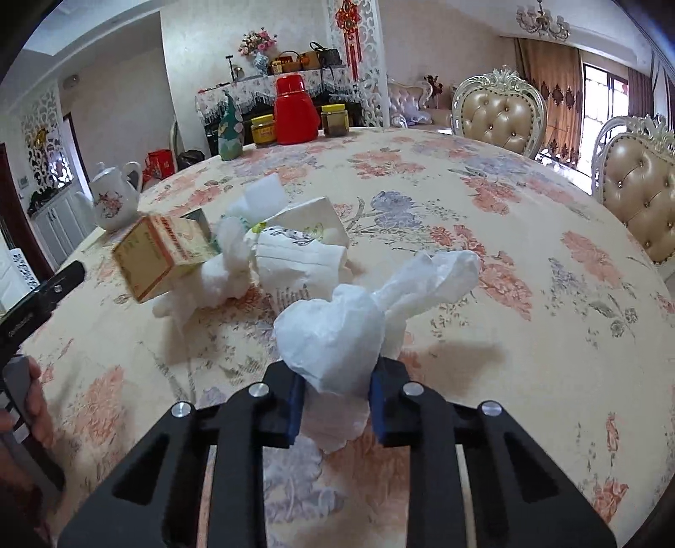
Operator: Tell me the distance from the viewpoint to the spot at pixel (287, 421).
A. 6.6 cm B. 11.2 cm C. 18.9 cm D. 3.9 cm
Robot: A. 6.6 cm
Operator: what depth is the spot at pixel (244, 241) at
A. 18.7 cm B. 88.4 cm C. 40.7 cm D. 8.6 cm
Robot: A. 18.7 cm
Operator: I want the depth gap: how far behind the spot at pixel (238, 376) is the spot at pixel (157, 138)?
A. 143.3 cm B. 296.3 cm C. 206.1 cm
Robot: C. 206.1 cm
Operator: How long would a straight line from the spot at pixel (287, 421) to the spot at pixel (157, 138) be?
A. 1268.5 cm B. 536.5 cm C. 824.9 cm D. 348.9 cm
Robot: D. 348.9 cm
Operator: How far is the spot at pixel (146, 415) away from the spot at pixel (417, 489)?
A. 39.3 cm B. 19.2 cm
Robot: B. 19.2 cm
